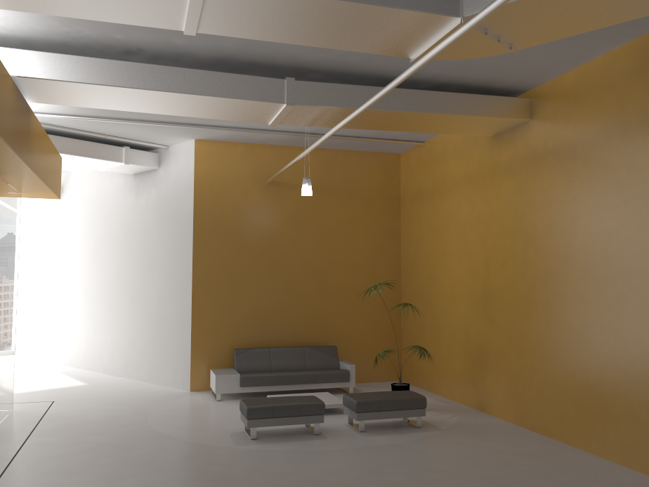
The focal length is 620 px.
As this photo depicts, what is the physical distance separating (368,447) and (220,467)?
5.79 ft

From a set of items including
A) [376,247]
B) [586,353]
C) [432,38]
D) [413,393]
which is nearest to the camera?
[432,38]

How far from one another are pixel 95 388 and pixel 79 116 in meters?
4.88

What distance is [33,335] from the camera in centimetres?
1573

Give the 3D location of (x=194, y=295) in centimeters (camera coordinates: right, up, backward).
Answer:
(-232, -92, -1115)

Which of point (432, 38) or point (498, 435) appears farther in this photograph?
point (498, 435)

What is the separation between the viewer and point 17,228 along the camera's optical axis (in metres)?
9.50

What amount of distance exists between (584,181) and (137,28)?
5221 millimetres

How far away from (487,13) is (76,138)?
901 centimetres

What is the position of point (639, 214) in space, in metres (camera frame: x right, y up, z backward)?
(3.27, 0.30, -6.39)

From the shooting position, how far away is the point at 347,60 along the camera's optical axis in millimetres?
7216

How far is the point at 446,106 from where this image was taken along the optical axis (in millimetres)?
7881

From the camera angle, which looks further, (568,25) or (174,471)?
(174,471)

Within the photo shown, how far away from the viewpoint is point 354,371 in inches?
426

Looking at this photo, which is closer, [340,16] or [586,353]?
[340,16]

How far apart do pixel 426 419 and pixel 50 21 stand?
676 centimetres

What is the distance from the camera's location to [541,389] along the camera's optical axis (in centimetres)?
793

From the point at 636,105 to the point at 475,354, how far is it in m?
4.48

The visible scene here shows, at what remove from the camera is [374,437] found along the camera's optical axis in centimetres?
780

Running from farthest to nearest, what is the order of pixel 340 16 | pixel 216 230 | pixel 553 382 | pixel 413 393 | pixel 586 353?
pixel 216 230 > pixel 413 393 > pixel 553 382 > pixel 586 353 > pixel 340 16

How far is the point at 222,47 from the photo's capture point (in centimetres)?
684

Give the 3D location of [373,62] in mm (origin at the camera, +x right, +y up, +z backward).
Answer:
(571, 2120, -7253)

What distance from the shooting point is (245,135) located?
11.0m
